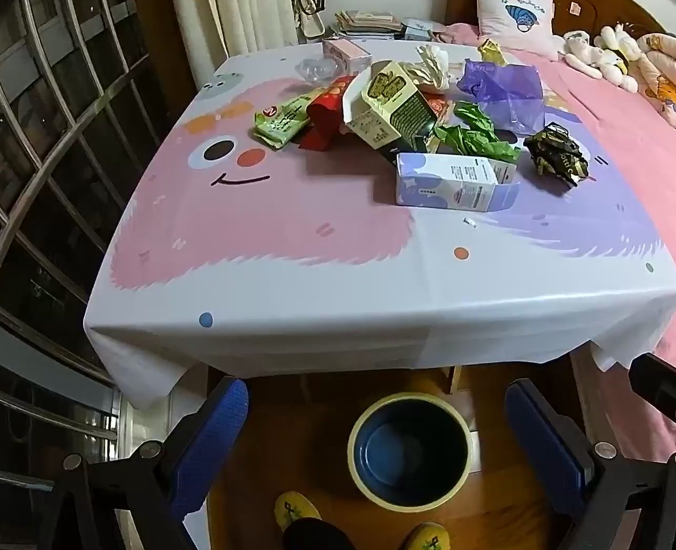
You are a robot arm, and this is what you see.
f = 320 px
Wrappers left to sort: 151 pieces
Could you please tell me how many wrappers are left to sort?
151 pieces

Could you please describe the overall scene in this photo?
A table with a cartoon-patterned cloth stands in a bedroom, with a pile of empty-looking packets, wrappers and boxes towards its far side. A round, dark-lined bin sits on the wooden floor in front of it, close to someone's yellow shoes. A bed with pink bedding and soft toys is on the right, and a window with metal bars is on the left.

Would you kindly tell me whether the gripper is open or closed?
The gripper is open, with its two jaws spread well apart.

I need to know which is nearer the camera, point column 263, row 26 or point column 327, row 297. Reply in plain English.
Of point column 263, row 26 and point column 327, row 297, the camera is closer to point column 327, row 297.

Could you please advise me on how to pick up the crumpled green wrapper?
Please pinch it gently by a raised fold, as it is light and flexible and may slip or flatten.

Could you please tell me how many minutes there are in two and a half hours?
There are 150 minutes in two and a half hours.

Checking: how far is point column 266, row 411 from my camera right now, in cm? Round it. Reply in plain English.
In this image, the depth of point column 266, row 411 is roughly 81 centimetres.

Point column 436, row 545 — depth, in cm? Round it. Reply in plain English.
From where the picture was taken, point column 436, row 545 is about 53 centimetres away.

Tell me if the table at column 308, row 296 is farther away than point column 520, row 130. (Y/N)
N

